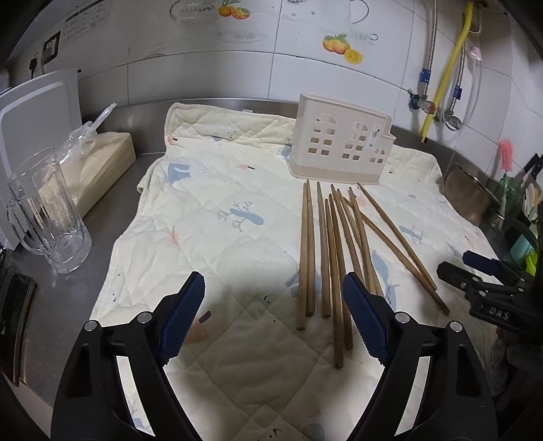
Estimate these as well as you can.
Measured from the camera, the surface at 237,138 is 39.9 centimeters away.
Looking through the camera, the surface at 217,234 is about 23.1 centimeters away.
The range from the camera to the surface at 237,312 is 16.3 centimeters.
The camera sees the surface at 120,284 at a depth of 15.9 centimeters.
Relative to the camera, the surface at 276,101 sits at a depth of 37.7 centimeters.
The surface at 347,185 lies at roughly 36.3 centimeters from the camera.
